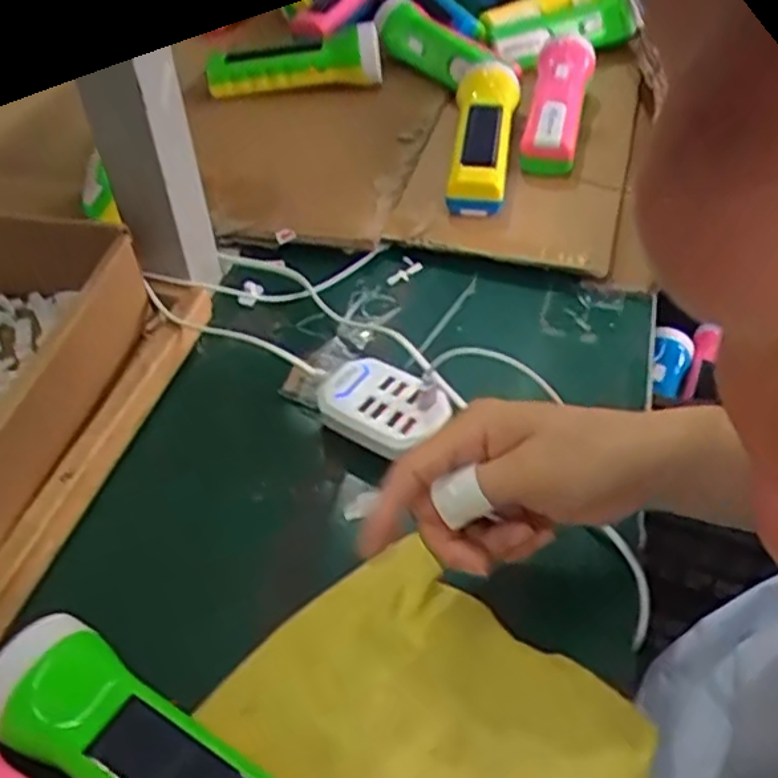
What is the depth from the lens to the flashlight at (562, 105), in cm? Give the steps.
Opposite edges: (573, 33), (542, 176)
Actual size across the view ≈ 12.5 cm
Size in pixels = √((573 − 542)² + (176 − 33)²) = 146 px
Focal length ≈ 790 px
Distance from the camera = focal length × actual size ÷ size in pixels = 790 × 12.5 ÷ 146 = 67.6 cm
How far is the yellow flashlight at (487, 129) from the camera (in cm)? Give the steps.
Opposite edges: (491, 61), (475, 215)
Actual size across the view ≈ 12.5 cm
Size in pixels = √((491 − 475)² + (215 − 61)²) = 155 px
Distance from the camera = focal length × actual size ÷ size in pixels = 790 × 12.5 ÷ 155 = 63.7 cm
